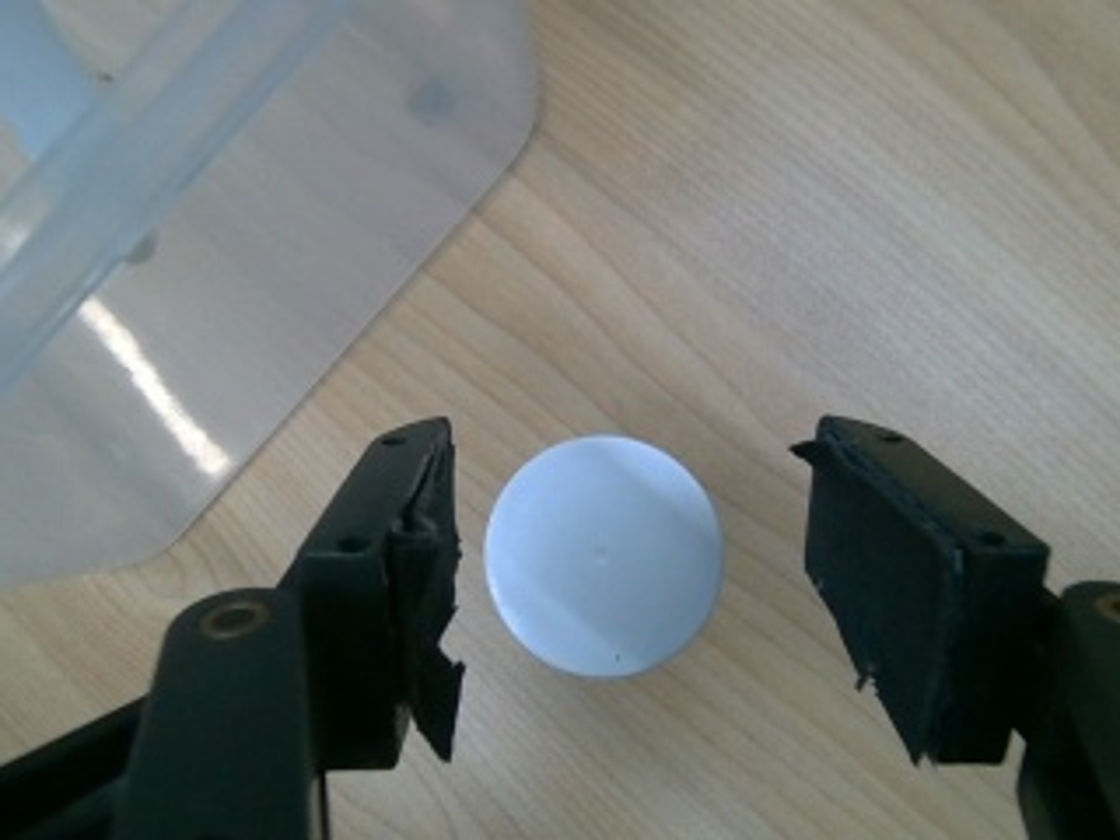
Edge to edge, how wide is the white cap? My estimate is 0.039 m.
